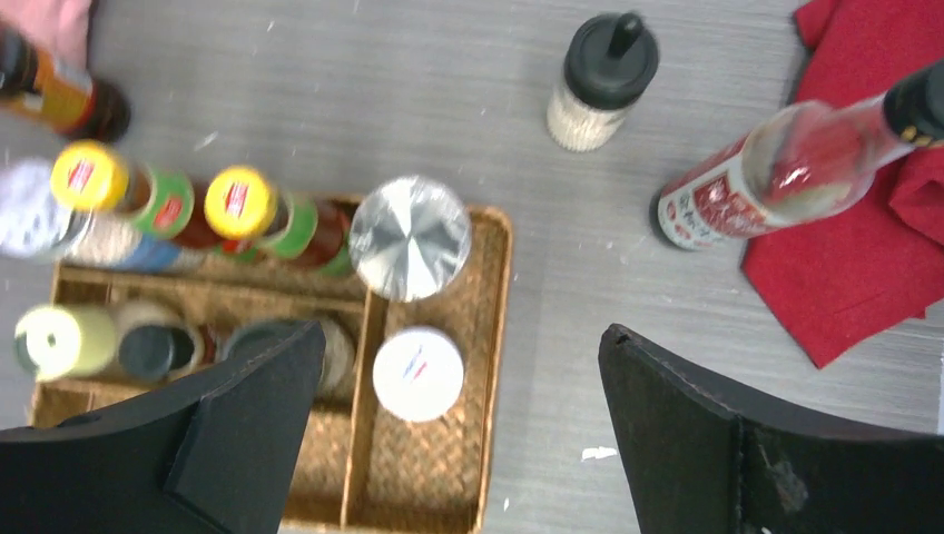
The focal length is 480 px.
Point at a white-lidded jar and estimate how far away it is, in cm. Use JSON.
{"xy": [418, 364], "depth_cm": 32.4}
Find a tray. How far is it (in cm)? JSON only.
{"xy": [391, 475], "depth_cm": 41.3}
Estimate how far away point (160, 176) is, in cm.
28.4
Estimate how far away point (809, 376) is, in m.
0.412
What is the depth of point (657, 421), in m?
0.104
